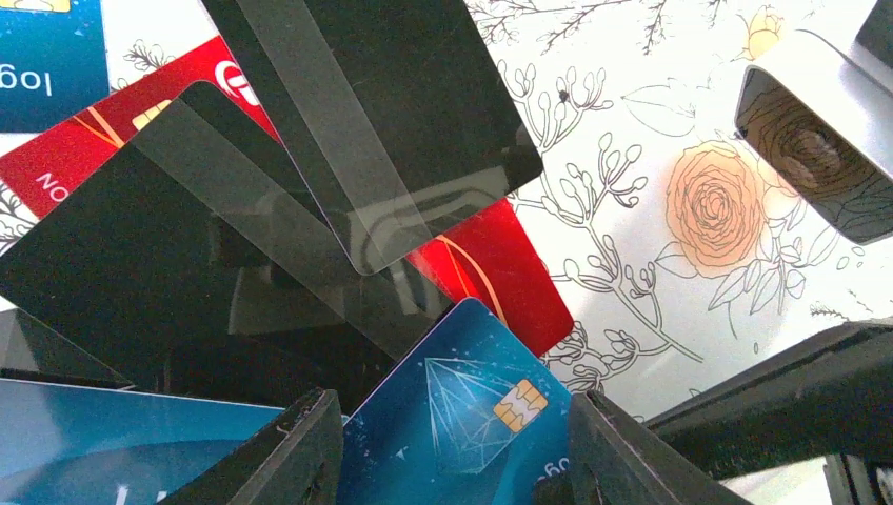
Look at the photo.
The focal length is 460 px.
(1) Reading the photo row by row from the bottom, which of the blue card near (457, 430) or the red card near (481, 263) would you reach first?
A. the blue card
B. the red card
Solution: A
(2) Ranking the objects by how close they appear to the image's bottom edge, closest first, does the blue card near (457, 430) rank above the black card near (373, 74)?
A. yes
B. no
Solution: A
